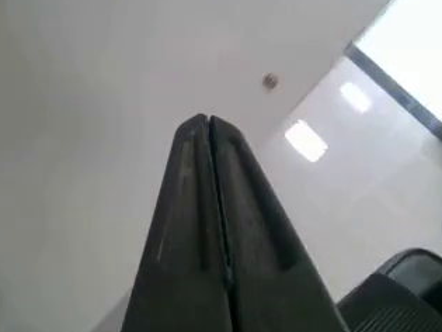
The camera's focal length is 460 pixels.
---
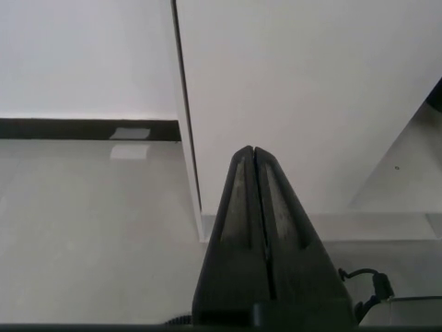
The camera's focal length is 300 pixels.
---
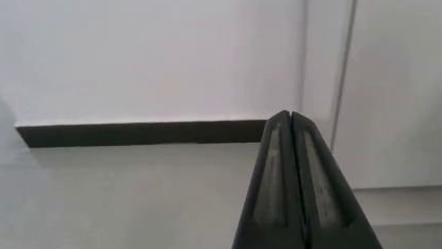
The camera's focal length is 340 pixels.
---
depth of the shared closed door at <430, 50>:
33.3 centimeters.
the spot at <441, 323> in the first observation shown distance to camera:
30.9 centimeters.
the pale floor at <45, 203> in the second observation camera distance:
53.5 centimeters.
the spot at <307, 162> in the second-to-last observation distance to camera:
33.4 centimeters.
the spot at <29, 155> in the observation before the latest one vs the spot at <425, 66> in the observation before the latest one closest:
The spot at <425, 66> in the observation before the latest one.
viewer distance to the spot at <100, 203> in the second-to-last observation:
54.0 centimeters.
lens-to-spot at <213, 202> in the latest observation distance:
60.5 centimeters.
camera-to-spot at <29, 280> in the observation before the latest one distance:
46.2 centimeters.
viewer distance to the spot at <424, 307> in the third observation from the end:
31.4 centimeters.
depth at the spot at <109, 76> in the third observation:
63.4 centimeters.
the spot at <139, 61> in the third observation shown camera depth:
61.1 centimeters.
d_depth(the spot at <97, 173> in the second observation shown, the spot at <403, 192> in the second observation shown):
13.1 centimeters.
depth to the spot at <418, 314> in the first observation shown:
31.0 centimeters.
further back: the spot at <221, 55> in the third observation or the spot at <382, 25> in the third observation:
The spot at <221, 55> in the third observation.
